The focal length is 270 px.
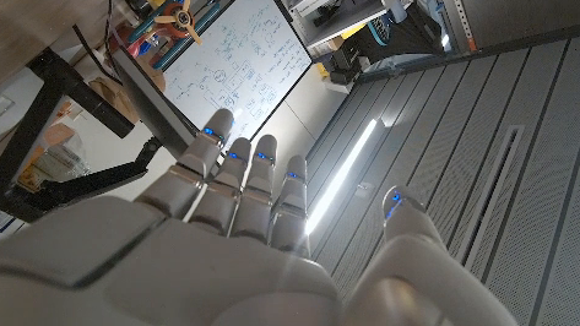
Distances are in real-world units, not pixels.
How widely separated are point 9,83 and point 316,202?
2029mm

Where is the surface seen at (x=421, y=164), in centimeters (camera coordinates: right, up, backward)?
(93.5, -1.4, -188.8)

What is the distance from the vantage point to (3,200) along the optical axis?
520mm

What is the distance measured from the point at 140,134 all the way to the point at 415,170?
200.4cm

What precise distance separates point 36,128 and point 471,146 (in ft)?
6.695

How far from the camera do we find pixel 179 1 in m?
0.710

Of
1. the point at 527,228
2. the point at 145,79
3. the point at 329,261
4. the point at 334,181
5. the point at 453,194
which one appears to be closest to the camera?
the point at 145,79

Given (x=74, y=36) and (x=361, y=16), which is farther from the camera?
(x=361, y=16)

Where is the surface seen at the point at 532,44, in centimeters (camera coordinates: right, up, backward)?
(176.4, 79.2, -191.7)

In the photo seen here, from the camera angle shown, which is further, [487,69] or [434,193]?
[487,69]

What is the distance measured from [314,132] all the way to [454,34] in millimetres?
1447

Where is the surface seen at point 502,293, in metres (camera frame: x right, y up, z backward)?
(0.962, -0.547, -1.170)

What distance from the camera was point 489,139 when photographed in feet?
5.513

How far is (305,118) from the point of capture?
9.211ft

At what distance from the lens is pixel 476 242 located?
4.484ft

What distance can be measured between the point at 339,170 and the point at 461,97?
1.082 m

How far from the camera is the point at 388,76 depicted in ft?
9.308

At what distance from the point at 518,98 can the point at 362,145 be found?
1.080 m

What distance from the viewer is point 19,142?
511 mm

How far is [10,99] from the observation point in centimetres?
48.5

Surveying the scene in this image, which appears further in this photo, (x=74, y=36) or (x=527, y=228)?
(x=527, y=228)

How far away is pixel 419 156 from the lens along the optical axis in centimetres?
194.3

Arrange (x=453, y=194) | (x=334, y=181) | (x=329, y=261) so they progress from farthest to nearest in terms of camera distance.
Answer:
1. (x=334, y=181)
2. (x=329, y=261)
3. (x=453, y=194)
